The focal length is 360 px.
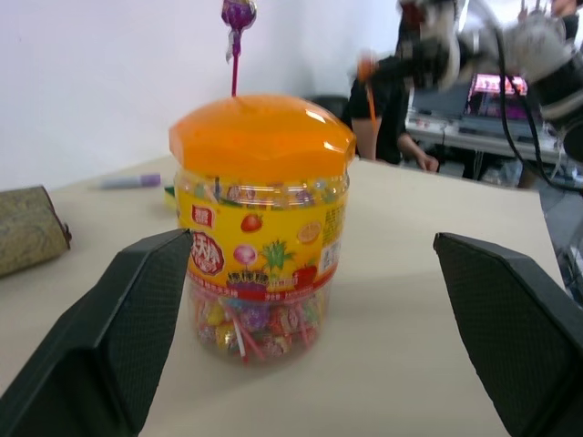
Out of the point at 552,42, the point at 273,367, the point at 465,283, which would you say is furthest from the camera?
the point at 552,42

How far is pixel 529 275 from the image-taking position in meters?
0.069

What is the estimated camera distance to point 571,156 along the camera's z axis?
38.8cm

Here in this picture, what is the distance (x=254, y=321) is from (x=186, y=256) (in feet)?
0.503

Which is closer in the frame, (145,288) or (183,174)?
(145,288)

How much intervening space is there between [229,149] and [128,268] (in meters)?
0.132

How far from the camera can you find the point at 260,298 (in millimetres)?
227

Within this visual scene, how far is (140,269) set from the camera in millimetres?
69

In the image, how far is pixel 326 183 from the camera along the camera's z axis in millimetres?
215

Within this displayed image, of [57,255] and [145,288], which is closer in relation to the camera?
[145,288]

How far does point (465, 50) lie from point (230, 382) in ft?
1.285

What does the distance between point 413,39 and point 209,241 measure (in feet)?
1.041

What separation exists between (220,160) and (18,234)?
0.862 feet

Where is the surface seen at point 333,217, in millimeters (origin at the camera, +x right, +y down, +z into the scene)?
(27, -2, 227)

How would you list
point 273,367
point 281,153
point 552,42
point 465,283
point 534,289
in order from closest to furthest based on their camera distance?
1. point 534,289
2. point 465,283
3. point 281,153
4. point 273,367
5. point 552,42

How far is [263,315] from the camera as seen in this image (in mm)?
238

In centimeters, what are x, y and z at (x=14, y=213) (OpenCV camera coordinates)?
(-31.6, -0.7, 40.3)

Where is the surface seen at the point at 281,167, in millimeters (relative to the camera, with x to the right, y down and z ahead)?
(-5, -28, 195)

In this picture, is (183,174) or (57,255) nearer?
(183,174)

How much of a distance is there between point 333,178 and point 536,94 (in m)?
0.312

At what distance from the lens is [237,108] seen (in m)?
0.220

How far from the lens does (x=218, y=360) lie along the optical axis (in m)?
0.260

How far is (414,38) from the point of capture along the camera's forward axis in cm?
37.8
